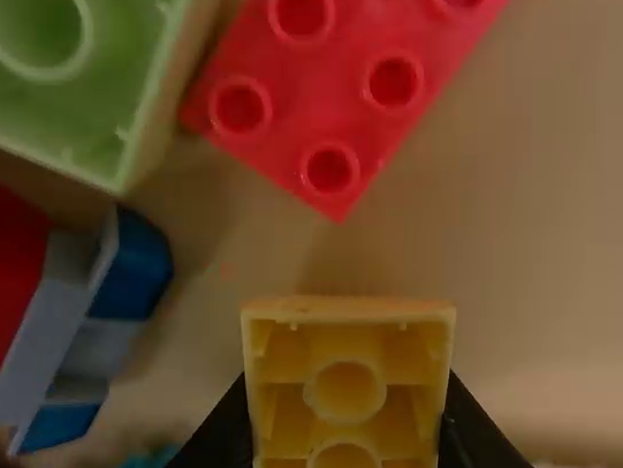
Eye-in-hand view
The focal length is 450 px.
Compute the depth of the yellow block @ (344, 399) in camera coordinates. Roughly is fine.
About 8 centimeters from the camera.

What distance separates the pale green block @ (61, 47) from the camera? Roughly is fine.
Its depth is about 6 centimeters.

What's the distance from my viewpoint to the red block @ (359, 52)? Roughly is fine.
7 centimeters from the camera.

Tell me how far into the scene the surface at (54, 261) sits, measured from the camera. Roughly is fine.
Somewhere near 8 centimeters.

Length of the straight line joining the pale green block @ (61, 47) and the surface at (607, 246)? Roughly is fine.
Best guess: 11 centimeters.

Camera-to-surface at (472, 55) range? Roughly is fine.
The surface at (472, 55) sits about 8 centimeters away.

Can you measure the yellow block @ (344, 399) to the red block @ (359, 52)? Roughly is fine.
~6 centimeters

